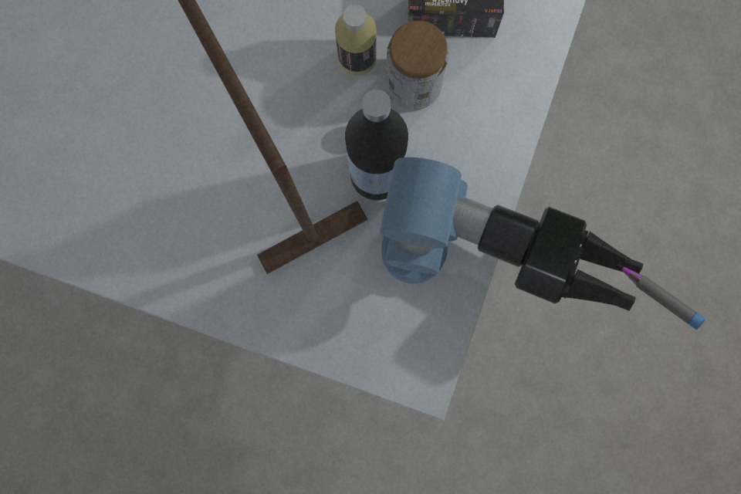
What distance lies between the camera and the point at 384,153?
906 mm

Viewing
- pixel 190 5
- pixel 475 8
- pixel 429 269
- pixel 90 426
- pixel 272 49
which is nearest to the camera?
pixel 190 5

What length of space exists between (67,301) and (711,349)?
146.0 cm

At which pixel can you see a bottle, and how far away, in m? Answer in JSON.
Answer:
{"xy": [356, 41], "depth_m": 1.034}

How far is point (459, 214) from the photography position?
1.004m

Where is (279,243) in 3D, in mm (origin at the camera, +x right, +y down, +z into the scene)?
(-128, -5, 1089)

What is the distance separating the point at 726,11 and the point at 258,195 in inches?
53.67

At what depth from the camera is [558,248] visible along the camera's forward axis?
985mm

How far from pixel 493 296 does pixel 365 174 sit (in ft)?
2.857

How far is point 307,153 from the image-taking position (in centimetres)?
112.1

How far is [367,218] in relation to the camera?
3.590 feet

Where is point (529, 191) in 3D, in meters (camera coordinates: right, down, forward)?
(0.368, -0.128, 1.809)

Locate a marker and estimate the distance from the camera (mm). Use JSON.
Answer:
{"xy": [664, 299], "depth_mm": 972}

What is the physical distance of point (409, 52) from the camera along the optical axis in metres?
1.005

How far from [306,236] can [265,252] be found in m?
0.061

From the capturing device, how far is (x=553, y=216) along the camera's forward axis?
1.031m

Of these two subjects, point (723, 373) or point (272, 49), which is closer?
point (272, 49)

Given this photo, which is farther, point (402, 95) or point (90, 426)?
point (90, 426)

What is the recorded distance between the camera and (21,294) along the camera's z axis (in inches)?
70.22
